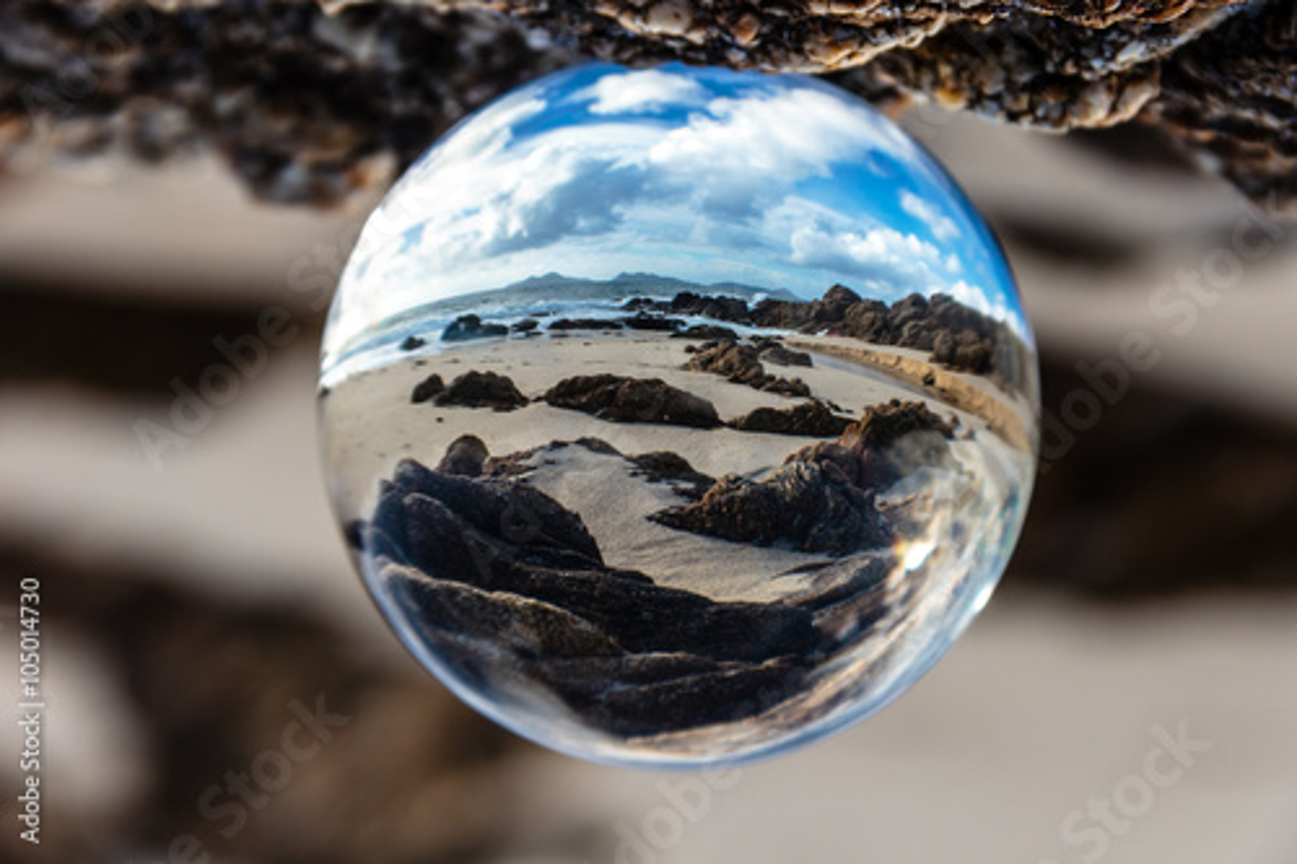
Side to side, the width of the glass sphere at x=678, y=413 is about 8.0 centimetres.
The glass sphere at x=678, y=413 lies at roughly 18.5 centimetres from the camera.
